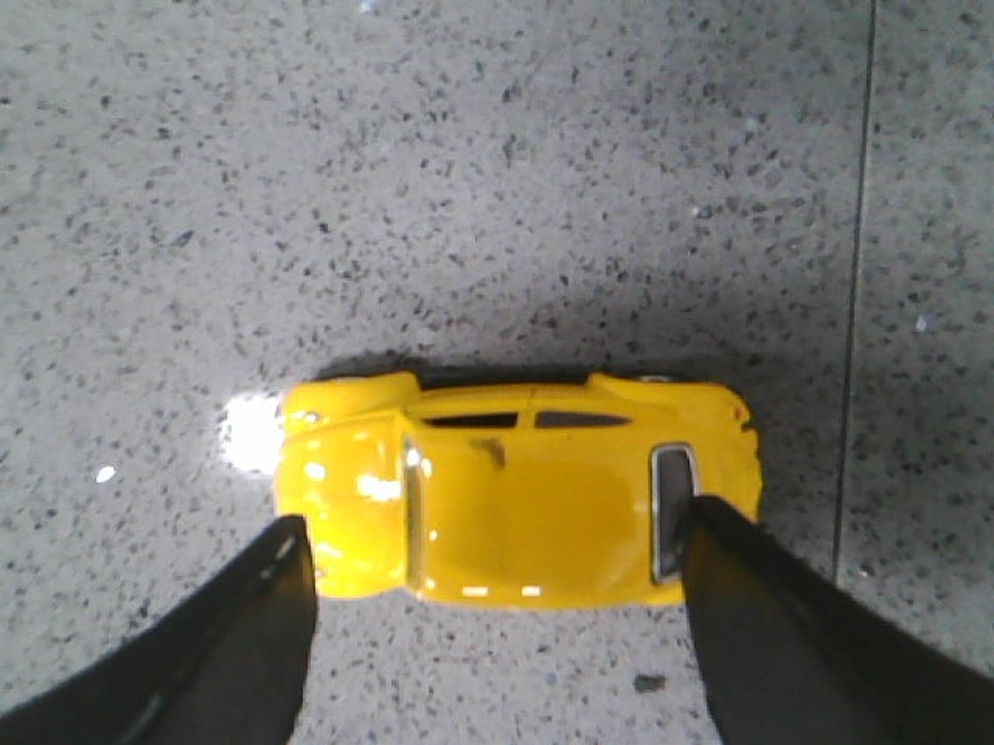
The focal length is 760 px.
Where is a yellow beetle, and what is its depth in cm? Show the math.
Position in the image: (522, 495)
Edge pixels: (275, 490), (760, 490)
Size in the image = 760 - 275 = 485 px
Actual size ≈ 10.0 cm
Distance = focal length * actual size / size in the image = 760 * 10.0 / 485 = 15.7 cm
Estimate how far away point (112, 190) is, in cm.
18.6
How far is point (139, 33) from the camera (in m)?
0.182
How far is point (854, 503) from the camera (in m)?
0.171
